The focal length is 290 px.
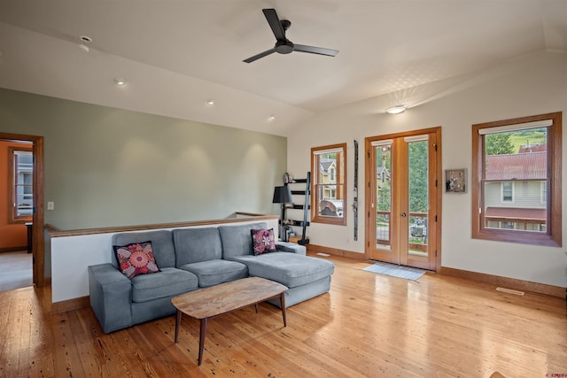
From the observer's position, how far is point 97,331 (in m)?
2.85

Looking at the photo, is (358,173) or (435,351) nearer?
(435,351)

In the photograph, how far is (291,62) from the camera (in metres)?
4.13

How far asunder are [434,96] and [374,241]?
286 cm

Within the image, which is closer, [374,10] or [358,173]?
[374,10]

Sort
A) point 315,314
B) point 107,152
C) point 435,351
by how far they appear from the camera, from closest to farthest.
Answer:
1. point 435,351
2. point 315,314
3. point 107,152

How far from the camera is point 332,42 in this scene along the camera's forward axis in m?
3.55

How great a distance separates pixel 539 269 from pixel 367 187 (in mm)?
2843

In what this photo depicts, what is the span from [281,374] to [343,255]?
421 centimetres

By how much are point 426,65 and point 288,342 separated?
415cm

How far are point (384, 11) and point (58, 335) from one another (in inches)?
177

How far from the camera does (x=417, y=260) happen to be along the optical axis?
204 inches

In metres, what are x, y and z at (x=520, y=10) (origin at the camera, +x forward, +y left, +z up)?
(2.91, -2.38, 1.80)

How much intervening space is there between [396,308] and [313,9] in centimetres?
345

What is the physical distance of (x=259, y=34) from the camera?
3393 mm

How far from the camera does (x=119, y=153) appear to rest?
4785mm

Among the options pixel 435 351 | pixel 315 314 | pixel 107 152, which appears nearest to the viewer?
pixel 435 351

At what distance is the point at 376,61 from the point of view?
4055mm

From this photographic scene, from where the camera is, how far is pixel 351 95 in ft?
18.1

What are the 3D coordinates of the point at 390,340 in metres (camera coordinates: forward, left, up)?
(2.72, -1.00, -1.42)

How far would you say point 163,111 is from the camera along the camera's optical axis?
5.21m

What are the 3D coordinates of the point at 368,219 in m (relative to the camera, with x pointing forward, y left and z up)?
(5.81, -1.71, -0.60)

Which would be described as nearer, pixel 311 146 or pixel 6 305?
pixel 6 305
